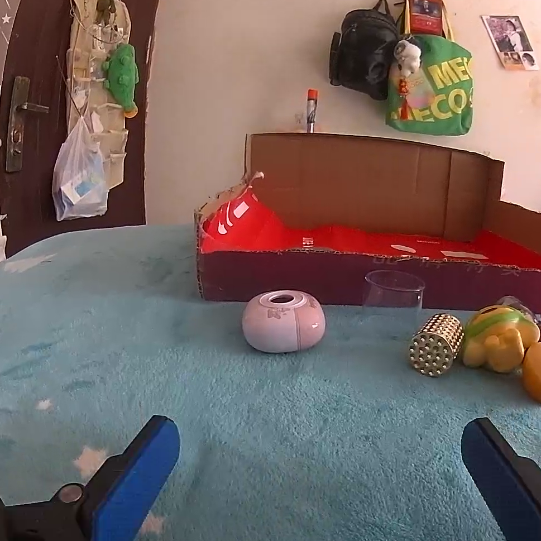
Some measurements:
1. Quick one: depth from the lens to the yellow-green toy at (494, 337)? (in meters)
approximately 0.165 meters
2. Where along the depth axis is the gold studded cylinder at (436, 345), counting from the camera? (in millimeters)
approximately 166 millimeters
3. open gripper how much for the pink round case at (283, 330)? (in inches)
approximately 1.8 inches
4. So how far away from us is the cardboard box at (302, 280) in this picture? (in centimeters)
approximately 23.2 centimeters
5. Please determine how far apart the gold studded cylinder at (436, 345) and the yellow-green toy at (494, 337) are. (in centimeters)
approximately 3.4 centimeters
